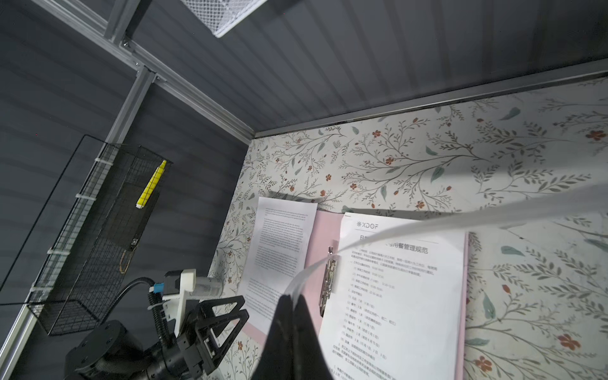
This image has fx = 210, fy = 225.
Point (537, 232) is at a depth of 281 mm.
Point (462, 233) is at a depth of 329 mm.
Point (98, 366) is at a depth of 264 mm.
